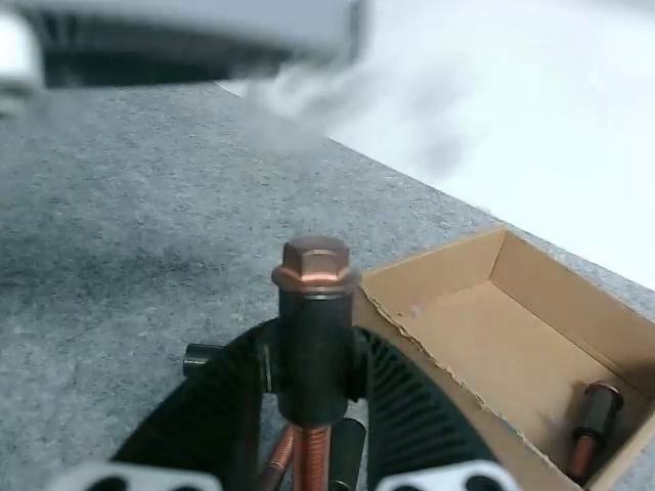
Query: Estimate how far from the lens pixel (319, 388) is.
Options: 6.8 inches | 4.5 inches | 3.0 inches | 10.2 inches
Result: 4.5 inches
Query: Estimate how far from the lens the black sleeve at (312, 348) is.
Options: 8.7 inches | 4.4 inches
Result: 4.4 inches
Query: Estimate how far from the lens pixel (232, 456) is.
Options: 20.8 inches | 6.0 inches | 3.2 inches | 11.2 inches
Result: 3.2 inches
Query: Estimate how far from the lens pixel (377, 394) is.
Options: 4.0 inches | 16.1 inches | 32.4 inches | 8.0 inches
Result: 4.0 inches
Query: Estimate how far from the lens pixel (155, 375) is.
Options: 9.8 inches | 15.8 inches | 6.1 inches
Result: 9.8 inches
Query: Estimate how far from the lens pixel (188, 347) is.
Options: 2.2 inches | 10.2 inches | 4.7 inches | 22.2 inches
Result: 10.2 inches
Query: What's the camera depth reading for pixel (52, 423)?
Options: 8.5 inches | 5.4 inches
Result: 8.5 inches
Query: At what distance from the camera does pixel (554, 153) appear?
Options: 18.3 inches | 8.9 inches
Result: 18.3 inches
